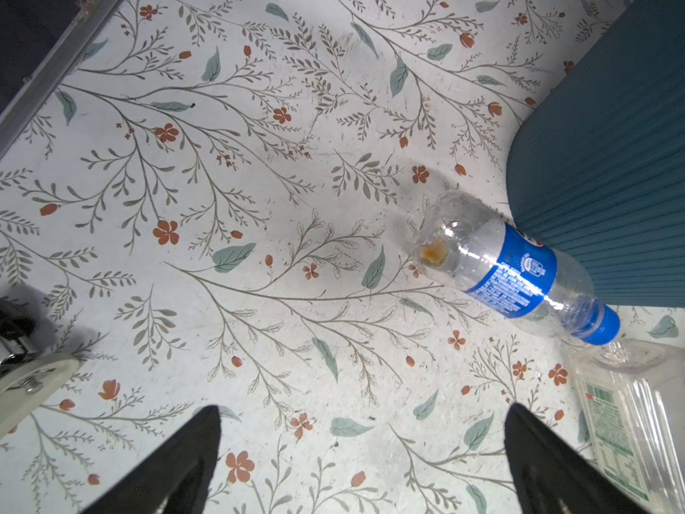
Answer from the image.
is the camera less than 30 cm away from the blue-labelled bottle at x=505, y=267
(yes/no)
Yes
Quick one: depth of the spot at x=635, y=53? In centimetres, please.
14.7 cm
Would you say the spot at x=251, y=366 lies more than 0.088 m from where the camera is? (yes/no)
Yes
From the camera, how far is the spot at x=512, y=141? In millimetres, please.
269 mm
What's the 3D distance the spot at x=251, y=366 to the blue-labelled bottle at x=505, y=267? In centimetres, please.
18.7 cm
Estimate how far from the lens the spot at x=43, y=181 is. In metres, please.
0.224 m
